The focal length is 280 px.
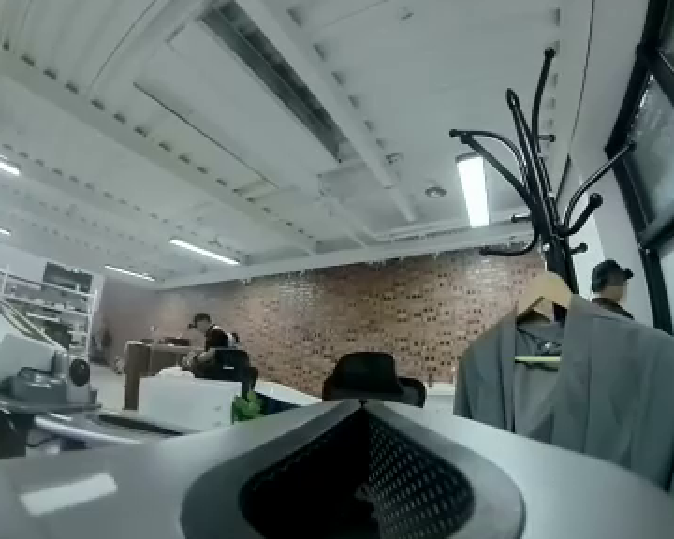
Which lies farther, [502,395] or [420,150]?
[420,150]

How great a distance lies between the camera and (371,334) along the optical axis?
3.66 m

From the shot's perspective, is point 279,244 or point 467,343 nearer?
point 467,343

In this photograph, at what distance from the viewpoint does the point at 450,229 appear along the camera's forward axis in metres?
3.41

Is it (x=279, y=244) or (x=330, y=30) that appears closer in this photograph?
(x=330, y=30)

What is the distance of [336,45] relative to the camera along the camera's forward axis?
149.8 cm

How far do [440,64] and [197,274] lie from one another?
5.30m

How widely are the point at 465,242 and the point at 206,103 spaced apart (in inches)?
119.98

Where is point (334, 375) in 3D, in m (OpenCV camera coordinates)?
(-0.019, 0.498, 1.290)

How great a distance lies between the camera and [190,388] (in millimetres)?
1217

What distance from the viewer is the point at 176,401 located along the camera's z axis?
1188 mm

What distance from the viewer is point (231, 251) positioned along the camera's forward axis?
5057 millimetres

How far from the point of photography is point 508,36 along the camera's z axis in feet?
4.05

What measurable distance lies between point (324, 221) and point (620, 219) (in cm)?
328.6

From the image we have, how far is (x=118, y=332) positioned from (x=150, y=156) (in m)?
4.55

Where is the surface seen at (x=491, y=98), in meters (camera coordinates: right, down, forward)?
(1.108, -1.271, 1.707)

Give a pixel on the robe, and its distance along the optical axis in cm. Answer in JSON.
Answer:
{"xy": [603, 390], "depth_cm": 22.2}

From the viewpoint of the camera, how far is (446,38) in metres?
1.35
